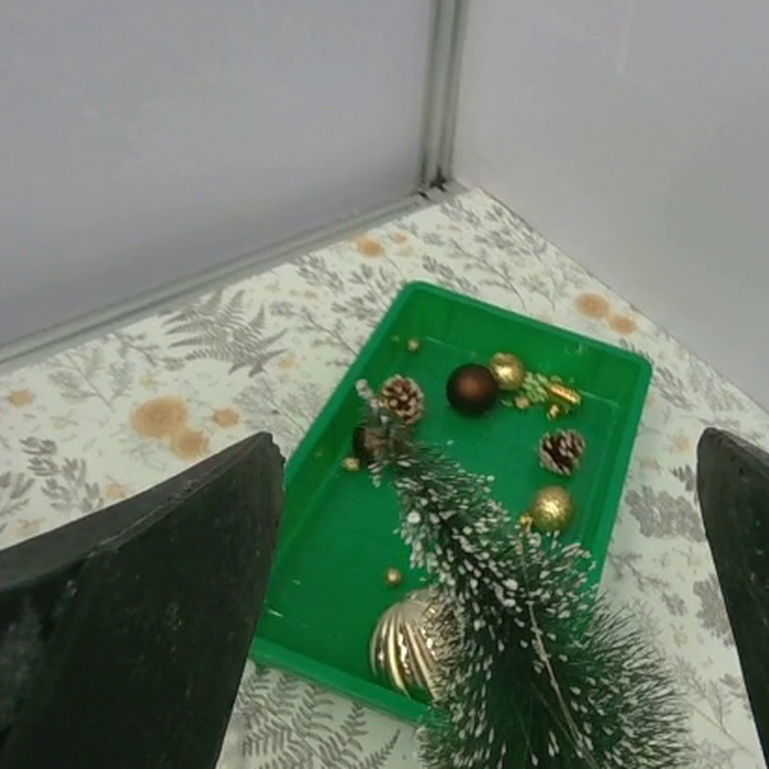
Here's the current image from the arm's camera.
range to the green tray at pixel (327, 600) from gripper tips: 44 centimeters
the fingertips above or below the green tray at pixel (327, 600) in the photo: above
